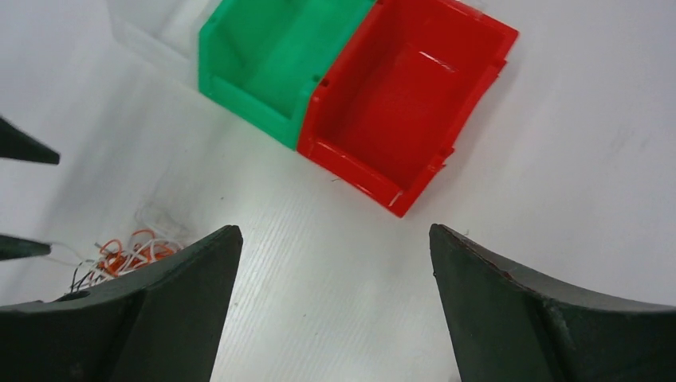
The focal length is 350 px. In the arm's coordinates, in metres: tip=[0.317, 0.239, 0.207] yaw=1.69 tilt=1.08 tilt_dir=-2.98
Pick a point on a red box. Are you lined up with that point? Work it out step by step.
Red box: at (411, 75)
Spot straight below the gripper: (351, 247)
Offset right in the picture ≈ 0.067 m
Offset up in the picture ≈ 0.179 m
Picture right, in the arm's axes = (cos(yaw), sin(yaw)) = (cos(1.69), sin(1.69)) = (-0.119, 0.993)
Picture up, in the arm's axes = (-sin(yaw), cos(yaw)) = (-0.993, -0.119)
Move = offset right · picture right + offset up · picture up = 0.067 · (-0.119, 0.993) + 0.179 · (-0.993, -0.119) = (-0.186, 0.045) m
New position = tip + move = (0.317, 0.239) + (-0.186, 0.045) = (0.131, 0.284) m
Length of the move = √((-0.186)² + 0.045²) = 0.191 m
Lined up (within 0.02 m)? 0.191 ≥ 0.02, so no
